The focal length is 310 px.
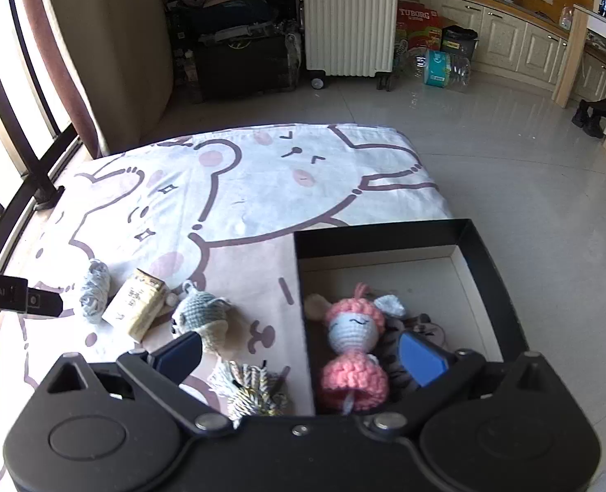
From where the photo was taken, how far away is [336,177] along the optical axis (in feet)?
1.453

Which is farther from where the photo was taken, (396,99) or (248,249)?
(396,99)

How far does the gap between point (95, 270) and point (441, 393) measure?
0.372 meters

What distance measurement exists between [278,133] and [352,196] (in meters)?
0.201

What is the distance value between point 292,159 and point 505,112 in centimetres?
114.0

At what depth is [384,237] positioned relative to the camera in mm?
307

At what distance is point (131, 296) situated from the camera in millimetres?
288

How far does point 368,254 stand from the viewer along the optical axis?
12.66 inches

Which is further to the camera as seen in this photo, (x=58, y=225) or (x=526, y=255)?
(x=526, y=255)

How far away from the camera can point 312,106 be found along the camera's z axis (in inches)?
38.19

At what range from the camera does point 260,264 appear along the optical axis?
343mm

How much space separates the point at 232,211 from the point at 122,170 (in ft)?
0.878

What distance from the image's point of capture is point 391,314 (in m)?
0.265

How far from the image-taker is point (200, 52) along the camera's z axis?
0.889m

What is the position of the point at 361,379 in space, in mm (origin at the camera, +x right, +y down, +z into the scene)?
(41, 92, 195)

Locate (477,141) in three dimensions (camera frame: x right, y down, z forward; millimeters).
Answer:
(553, -340, 820)

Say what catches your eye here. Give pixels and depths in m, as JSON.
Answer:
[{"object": "skein", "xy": [94, 292], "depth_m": 0.284}, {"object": "black box", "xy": [486, 261], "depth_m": 0.272}, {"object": "striped toy", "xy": [389, 356], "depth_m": 0.242}, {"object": "pink crochet doll", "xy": [353, 343], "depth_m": 0.235}, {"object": "white suitcase", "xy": [349, 23], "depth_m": 0.901}]

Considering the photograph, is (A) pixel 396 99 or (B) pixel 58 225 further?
(A) pixel 396 99
